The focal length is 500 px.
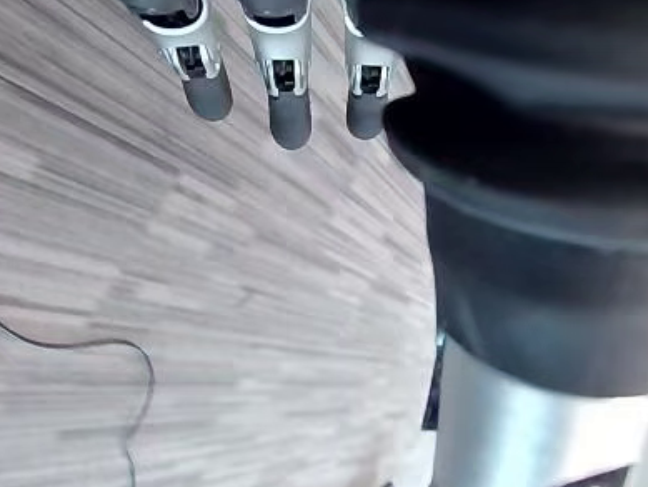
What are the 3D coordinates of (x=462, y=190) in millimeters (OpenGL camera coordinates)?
(19, 7, -67)

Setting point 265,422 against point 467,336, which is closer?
point 467,336

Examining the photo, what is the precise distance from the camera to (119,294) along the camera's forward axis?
2.878 ft

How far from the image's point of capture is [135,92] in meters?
0.716

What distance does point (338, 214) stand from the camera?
1258 millimetres

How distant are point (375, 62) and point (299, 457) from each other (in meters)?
1.856

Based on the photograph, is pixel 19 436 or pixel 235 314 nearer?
pixel 19 436

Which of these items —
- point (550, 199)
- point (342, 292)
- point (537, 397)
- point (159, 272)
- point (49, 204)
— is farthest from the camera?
point (342, 292)

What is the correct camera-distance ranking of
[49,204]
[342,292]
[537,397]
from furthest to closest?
[342,292], [49,204], [537,397]

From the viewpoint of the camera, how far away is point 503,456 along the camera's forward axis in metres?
0.103

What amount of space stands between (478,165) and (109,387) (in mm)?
1029

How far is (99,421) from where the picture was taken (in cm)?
99.1

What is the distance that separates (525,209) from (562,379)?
1.30 inches

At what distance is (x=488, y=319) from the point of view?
81 mm

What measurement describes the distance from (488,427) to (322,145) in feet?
3.293

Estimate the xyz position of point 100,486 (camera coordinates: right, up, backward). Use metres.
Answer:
(-0.446, -0.484, -1.088)

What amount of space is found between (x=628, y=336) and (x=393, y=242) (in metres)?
1.511

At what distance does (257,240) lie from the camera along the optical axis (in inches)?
42.26

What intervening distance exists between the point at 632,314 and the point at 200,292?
39.47 inches

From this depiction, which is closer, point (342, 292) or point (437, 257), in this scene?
point (437, 257)

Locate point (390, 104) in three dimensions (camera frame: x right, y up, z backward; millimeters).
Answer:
(11, 22, -77)

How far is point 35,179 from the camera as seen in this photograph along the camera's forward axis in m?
0.680

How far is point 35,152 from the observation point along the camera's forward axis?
66.3 centimetres
